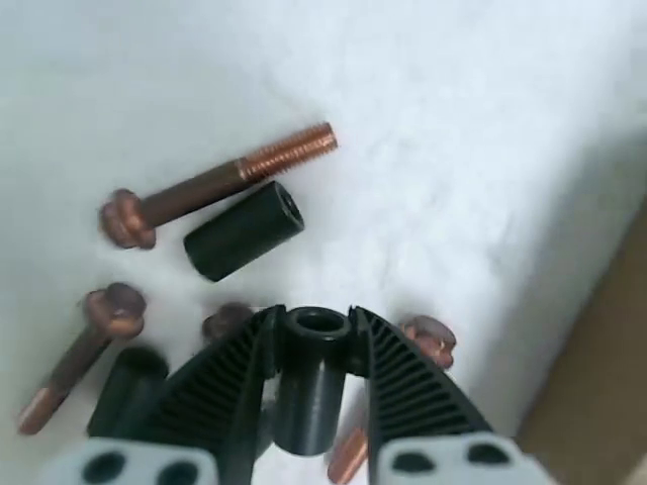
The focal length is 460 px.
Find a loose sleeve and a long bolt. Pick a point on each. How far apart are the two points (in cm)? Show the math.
Loose sleeve: pixel (244, 230), depth ≈ 13.5 cm
Long bolt: pixel (213, 182), depth ≈ 13.6 cm
Gap across the image ≈ 1.7 cm
Depth gap = 13.6 - 13.5 = 0.1 cm
Total distance = √(gap across the image² + depth gap²) = √(1.7² + 0.1²) = 1.7 cm
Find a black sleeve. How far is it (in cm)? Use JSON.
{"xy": [304, 409], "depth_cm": 12.2}
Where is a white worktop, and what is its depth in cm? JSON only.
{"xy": [455, 121], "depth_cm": 13.8}
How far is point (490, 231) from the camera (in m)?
0.148
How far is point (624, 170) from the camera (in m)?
0.140
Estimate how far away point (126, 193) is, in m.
0.137
